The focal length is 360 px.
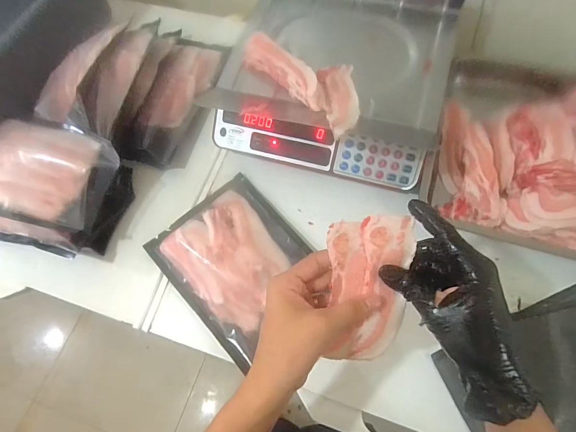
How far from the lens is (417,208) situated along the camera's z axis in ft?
1.175

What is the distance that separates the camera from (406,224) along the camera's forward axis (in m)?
0.360

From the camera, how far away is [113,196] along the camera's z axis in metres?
0.591

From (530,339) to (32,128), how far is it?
85.7cm

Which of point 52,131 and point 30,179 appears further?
point 52,131

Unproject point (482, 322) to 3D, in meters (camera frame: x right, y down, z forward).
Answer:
(0.167, 0.091, 0.310)

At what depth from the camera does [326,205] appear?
1.978 feet

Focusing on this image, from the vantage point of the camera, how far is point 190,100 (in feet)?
2.285

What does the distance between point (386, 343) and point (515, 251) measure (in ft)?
1.066

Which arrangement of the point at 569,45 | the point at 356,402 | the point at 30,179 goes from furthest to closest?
1. the point at 569,45
2. the point at 30,179
3. the point at 356,402

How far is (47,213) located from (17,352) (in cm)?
164.4

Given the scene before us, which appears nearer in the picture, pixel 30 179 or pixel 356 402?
pixel 356 402

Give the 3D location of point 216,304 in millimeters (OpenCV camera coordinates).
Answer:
(-106, 131, 536)

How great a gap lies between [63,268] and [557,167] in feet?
2.580

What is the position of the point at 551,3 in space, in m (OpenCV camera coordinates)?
(0.591, -0.476, 0.812)

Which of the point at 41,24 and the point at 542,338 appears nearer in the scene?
the point at 542,338

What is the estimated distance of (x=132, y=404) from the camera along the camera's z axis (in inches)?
59.53

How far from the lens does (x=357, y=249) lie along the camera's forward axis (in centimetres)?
35.9

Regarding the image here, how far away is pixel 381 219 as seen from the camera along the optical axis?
0.361m

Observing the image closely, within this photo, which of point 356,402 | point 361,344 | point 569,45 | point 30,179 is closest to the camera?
point 361,344

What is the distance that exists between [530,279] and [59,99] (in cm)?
82.4

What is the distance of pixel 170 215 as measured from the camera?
62.1cm

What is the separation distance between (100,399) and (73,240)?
4.170ft
